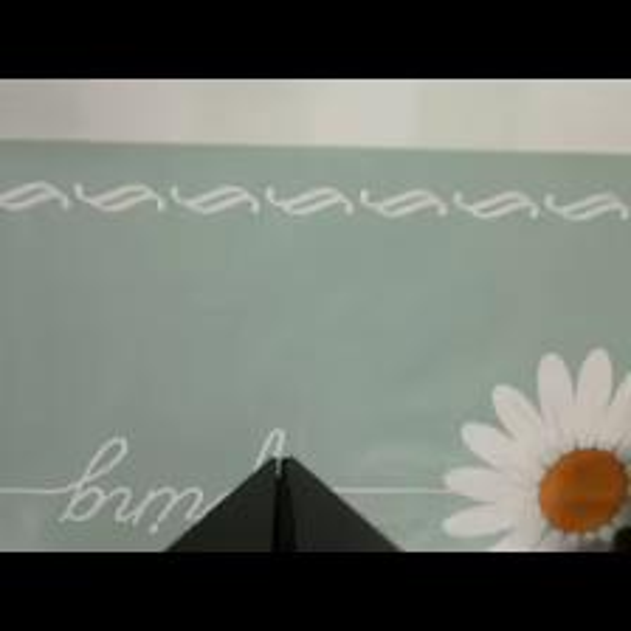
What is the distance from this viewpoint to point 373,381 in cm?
27.5

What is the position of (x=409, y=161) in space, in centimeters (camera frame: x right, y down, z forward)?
(5.3, -7.3, 25.1)

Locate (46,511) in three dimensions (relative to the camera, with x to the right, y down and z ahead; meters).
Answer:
(-0.101, 0.071, 0.286)

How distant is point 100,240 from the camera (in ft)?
0.835

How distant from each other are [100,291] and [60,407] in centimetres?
5.3

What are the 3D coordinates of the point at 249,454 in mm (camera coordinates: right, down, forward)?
(-11, 46, 282)

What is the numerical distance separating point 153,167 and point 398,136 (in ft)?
0.310

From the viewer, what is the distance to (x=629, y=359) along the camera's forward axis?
10.86 inches

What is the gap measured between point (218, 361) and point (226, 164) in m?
0.080

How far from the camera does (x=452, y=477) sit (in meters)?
0.287

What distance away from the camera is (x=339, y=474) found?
0.285m

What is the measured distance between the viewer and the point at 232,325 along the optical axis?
26.7 cm

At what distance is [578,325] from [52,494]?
0.237m

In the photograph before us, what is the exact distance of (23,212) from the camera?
0.250 metres

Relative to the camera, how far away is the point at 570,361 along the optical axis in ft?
0.904

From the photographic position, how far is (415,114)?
0.245 metres

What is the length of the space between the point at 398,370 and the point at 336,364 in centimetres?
2.7

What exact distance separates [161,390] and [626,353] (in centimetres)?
19.8
